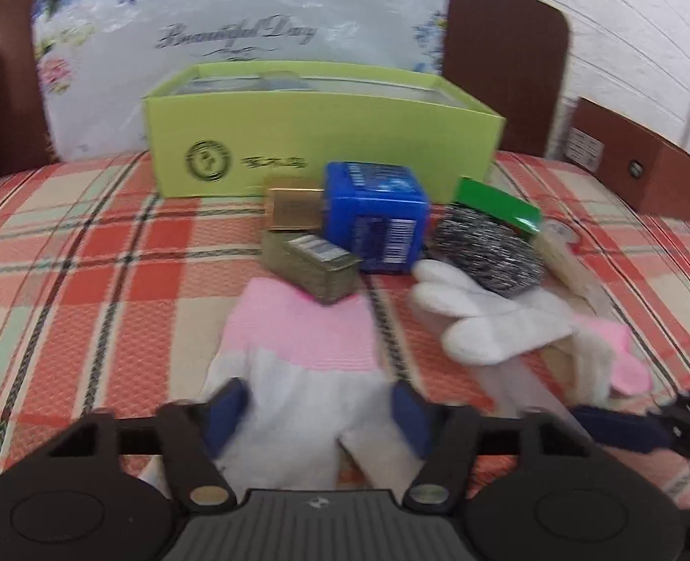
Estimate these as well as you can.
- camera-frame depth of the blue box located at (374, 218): 20.5 centimeters.
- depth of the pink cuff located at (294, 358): 17.0 centimeters.
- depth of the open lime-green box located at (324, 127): 25.5 centimeters.
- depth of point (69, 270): 20.4 centimeters.
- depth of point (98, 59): 29.5 centimeters.
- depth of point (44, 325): 16.7 centimeters.
